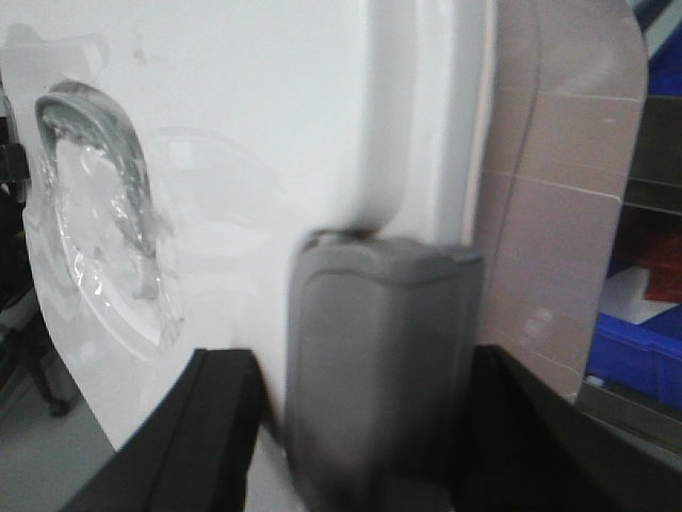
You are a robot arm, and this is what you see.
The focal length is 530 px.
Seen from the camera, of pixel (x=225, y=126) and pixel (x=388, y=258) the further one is pixel (x=225, y=126).
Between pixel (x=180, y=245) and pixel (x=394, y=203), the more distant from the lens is pixel (x=180, y=245).
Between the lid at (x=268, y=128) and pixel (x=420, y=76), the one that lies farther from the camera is the lid at (x=268, y=128).
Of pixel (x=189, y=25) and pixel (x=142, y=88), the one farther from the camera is pixel (x=142, y=88).
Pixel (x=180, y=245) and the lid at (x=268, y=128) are six centimetres apart.
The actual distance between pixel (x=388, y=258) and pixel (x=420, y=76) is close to three centimetres.
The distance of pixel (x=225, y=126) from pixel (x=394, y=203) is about five centimetres.
